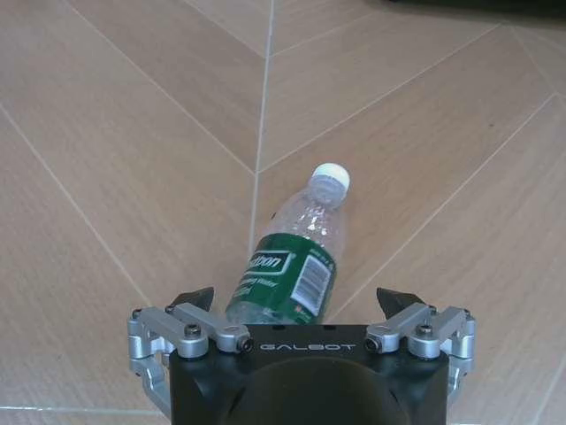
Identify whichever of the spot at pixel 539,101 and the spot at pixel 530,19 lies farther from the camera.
The spot at pixel 530,19

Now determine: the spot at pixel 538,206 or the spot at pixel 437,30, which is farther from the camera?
The spot at pixel 437,30

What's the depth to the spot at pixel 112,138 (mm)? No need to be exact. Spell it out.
Three hundred thirty-three millimetres

